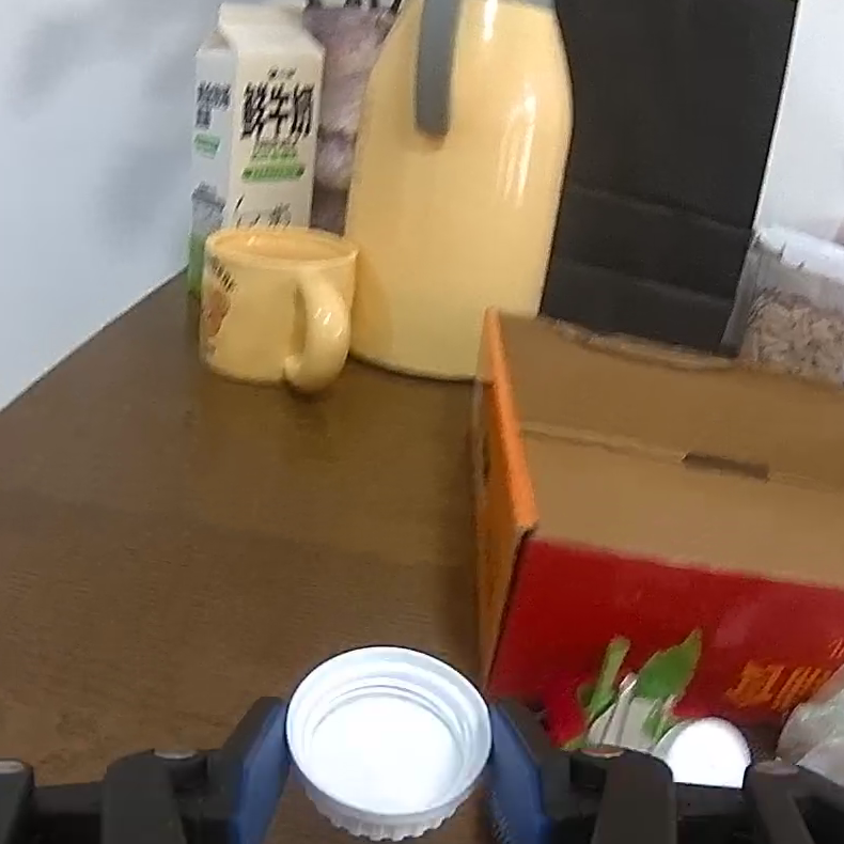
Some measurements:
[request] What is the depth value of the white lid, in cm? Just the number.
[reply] 12.8
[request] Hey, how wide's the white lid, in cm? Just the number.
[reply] 3.4
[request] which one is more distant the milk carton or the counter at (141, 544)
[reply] milk carton
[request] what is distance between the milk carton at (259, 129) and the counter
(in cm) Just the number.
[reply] 34.6
